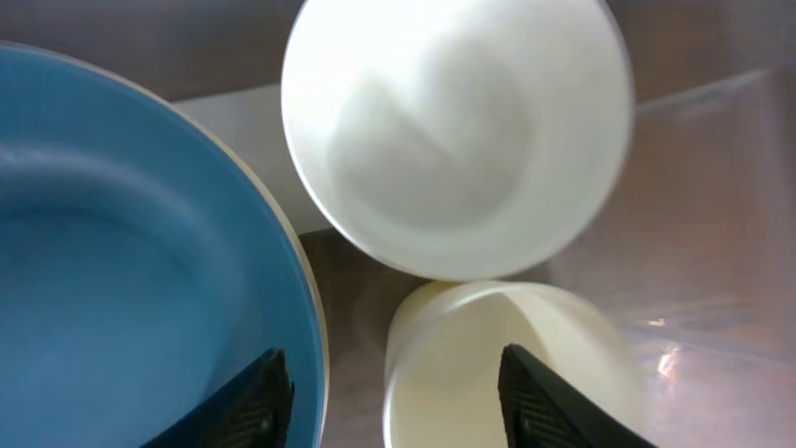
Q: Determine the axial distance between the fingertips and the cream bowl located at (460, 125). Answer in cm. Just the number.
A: 11.5
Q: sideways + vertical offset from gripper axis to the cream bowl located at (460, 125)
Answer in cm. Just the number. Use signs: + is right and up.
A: [2.9, 3.2]
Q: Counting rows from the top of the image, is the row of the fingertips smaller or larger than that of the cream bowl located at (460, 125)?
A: Larger
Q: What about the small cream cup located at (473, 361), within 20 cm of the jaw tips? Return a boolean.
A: True
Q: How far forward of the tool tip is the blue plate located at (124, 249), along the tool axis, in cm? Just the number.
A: 6.9
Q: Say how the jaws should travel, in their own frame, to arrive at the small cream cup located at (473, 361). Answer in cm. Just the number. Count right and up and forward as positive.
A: [3.7, -7.5, 7.8]
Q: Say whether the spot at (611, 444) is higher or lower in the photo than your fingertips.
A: Lower
